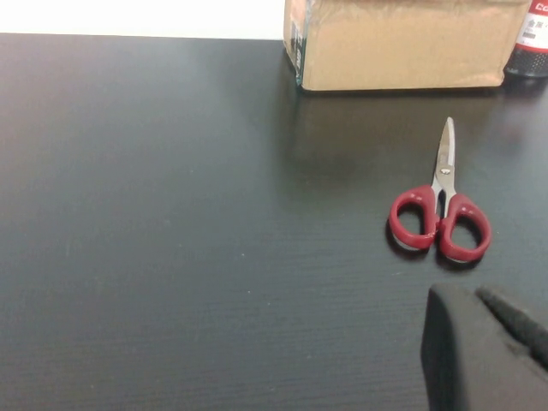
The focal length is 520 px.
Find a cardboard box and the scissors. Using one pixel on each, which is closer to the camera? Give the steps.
Cardboard box: at (345, 44), depth ≈ 44.5 cm
Scissors: at (459, 205), depth ≈ 34.5 cm
Compare the depths: 34.5 < 44.5
Closer: scissors
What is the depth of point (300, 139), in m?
0.412
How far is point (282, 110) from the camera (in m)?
0.444
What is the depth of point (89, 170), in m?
0.358
